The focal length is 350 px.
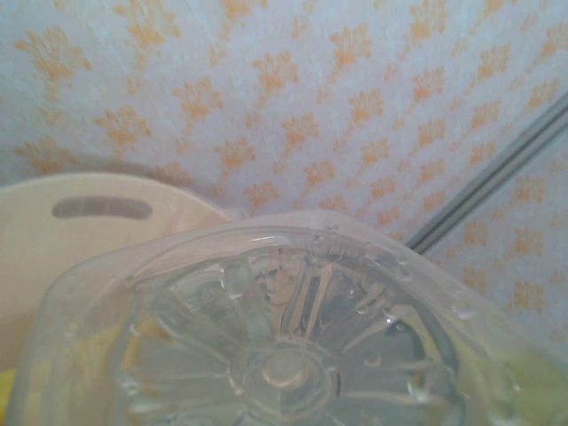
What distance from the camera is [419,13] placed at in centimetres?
39.7

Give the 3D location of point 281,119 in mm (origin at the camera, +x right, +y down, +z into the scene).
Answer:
(3, -123, 454)

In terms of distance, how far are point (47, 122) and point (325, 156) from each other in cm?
35.3

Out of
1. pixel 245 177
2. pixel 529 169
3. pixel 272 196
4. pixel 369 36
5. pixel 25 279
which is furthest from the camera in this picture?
pixel 529 169

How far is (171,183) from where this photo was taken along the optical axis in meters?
0.48

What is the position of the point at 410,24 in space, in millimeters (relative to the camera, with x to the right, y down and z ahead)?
(152, -221, 403)

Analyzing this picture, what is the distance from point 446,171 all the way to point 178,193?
1.637ft

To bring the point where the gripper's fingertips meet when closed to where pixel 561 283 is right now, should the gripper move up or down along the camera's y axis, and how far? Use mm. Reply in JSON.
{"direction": "down", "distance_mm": 79}

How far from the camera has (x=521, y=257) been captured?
617 millimetres

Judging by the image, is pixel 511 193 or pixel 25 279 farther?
pixel 511 193

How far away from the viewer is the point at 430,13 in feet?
1.31

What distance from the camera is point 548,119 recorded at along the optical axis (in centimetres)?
57.9

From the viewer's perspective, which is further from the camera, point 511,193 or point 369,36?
point 511,193

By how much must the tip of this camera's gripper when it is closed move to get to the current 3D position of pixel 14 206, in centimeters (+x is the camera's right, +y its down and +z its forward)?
(-21.3, -4.1, 18.3)

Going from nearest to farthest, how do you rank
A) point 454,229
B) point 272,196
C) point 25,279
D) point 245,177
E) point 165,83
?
point 25,279
point 165,83
point 245,177
point 272,196
point 454,229

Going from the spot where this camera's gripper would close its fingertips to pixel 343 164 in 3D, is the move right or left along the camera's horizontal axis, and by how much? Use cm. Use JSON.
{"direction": "right", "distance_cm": 10.0}

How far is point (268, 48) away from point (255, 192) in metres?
0.22

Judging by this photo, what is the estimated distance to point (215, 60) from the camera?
374 mm

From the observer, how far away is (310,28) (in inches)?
14.82

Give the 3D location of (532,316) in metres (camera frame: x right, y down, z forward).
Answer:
(0.433, 0.175, 0.591)

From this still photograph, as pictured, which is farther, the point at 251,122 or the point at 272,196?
the point at 272,196

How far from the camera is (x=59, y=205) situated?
0.31 metres

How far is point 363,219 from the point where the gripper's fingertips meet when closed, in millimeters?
605

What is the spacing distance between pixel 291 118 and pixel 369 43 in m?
0.13

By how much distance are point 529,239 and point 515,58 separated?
1.023 feet

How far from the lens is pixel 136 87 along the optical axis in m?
0.37

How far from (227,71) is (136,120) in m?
0.12
